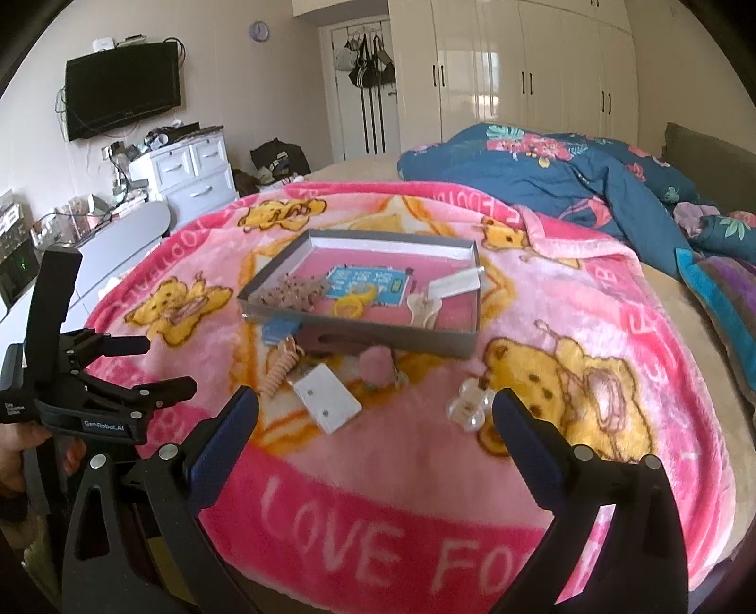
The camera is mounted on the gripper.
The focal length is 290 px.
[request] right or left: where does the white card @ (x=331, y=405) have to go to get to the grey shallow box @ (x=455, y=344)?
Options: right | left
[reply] right
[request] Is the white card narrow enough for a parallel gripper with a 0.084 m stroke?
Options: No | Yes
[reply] Yes
